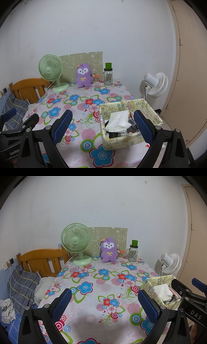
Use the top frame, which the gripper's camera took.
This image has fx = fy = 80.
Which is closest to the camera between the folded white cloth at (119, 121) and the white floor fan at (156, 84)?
folded white cloth
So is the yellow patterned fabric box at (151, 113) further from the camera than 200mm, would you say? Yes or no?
yes
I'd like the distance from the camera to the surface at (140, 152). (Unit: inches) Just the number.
7.4
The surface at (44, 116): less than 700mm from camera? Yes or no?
yes
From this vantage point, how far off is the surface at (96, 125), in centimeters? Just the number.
32.0
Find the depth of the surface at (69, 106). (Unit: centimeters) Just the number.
43.3
